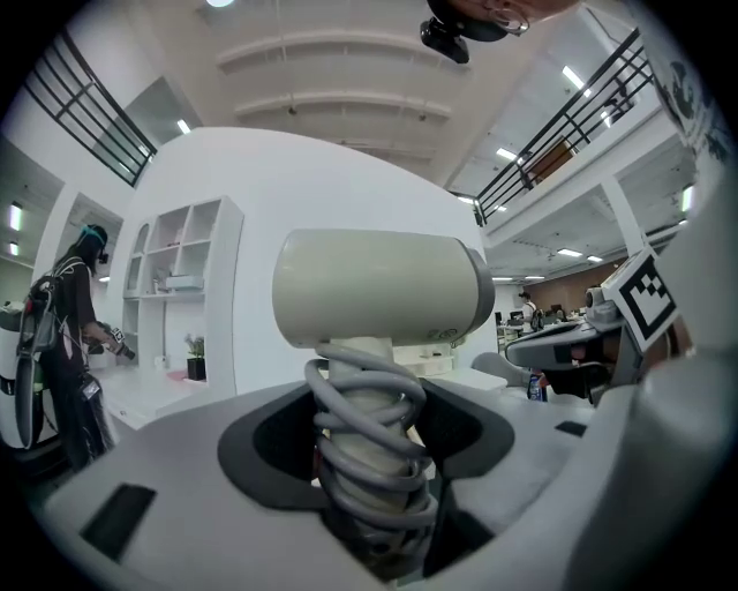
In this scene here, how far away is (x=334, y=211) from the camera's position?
45.10 inches

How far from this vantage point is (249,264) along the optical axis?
102.4 centimetres

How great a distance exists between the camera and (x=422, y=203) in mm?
1264

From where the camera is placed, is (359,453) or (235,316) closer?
(359,453)

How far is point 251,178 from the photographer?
1.124m

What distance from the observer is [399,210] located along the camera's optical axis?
3.980 ft

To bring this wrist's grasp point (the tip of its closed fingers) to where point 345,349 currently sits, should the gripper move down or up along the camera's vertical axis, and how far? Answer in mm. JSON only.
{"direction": "up", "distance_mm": 26}

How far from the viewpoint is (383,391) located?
8.5cm

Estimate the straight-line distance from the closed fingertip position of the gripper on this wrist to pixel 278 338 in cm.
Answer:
104.7

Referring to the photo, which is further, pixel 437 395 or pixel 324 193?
pixel 324 193

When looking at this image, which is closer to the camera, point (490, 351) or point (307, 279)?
point (307, 279)

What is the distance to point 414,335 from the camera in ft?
0.320

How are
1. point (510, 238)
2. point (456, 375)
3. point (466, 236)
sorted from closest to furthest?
1. point (456, 375)
2. point (466, 236)
3. point (510, 238)

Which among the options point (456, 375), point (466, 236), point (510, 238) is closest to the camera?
point (456, 375)

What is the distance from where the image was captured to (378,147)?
14.042 ft

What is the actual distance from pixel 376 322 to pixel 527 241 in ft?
16.108

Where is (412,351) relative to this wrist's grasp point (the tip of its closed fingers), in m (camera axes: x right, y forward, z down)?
(0.256, 0.906, 0.286)

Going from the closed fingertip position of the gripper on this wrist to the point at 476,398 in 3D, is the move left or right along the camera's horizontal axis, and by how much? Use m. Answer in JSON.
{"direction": "right", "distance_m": 0.043}

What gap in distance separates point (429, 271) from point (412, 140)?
19.848 feet

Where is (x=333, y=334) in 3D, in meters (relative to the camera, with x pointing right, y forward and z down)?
(-0.019, 0.092, 0.021)

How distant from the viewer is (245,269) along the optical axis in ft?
3.335

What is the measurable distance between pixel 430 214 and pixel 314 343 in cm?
143.6

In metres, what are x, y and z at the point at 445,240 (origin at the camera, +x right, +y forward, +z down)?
(0.049, 0.104, -0.035)

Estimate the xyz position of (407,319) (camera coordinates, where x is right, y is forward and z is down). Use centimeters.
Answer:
(2.1, 9.2, 1.3)

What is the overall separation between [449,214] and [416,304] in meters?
1.522

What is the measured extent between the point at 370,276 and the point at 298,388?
0.240 feet

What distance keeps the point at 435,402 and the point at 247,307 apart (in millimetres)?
1211
